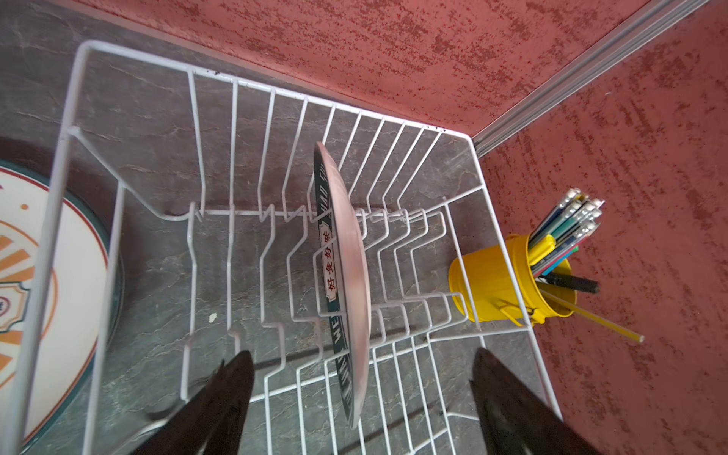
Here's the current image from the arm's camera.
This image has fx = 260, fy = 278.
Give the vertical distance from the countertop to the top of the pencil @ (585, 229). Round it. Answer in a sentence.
Measured up from the countertop, the highest point of the pencil @ (585, 229) is at 7 inches.

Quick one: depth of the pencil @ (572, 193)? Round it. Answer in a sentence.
From where the picture was taken, the pencil @ (572, 193) is about 10 inches away.

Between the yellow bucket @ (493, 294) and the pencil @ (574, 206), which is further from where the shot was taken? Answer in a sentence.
For the pencil @ (574, 206) versus the yellow bucket @ (493, 294), the deeper object is the yellow bucket.

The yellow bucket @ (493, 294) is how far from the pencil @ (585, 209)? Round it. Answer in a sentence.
Taking depth into account, the pencil @ (585, 209) and the yellow bucket @ (493, 294) are 5 inches apart.

